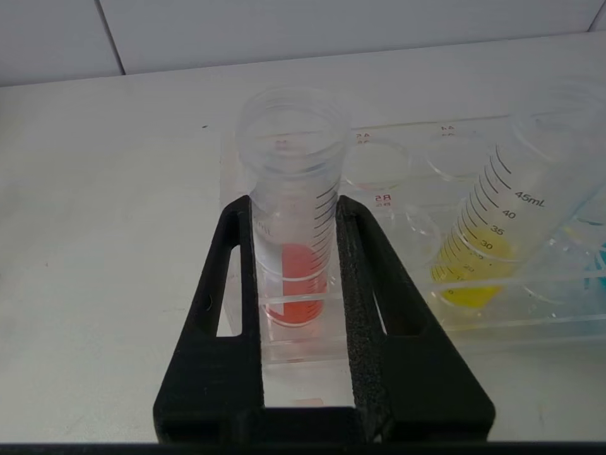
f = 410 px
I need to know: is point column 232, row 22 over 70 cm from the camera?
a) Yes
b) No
b)
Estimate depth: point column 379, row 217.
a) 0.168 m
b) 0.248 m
b)
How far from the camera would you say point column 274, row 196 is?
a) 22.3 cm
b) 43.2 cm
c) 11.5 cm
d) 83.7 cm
c)
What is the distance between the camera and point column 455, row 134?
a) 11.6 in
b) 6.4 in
a)
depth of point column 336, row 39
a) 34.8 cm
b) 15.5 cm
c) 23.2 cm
a)
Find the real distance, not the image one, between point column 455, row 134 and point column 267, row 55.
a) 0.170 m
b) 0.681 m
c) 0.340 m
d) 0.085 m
a)
